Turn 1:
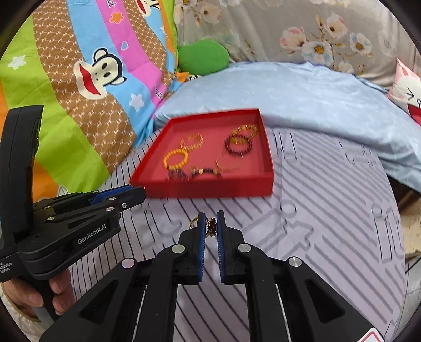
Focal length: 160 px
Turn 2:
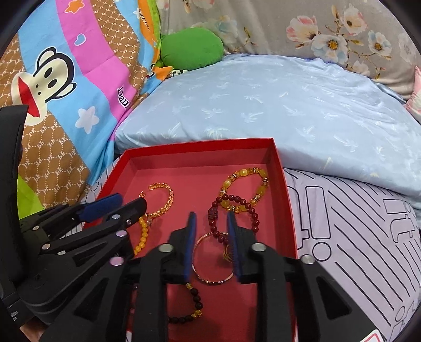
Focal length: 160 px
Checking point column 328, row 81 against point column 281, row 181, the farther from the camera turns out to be point column 328, row 81.
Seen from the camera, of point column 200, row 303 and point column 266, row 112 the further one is point column 266, row 112.
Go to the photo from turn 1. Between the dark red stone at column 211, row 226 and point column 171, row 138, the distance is 0.348m.
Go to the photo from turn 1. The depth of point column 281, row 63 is 0.769m.
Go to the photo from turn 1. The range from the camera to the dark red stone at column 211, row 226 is 0.128m.
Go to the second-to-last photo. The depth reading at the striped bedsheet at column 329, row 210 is 0.197m.
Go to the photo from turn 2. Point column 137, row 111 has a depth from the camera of 0.392m.
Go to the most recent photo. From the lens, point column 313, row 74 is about 0.461m away.
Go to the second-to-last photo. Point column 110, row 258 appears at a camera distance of 0.213m.
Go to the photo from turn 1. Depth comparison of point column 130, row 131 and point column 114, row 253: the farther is point column 130, row 131.
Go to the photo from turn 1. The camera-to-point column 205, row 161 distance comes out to 0.334m.
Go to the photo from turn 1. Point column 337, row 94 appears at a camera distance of 0.426m.
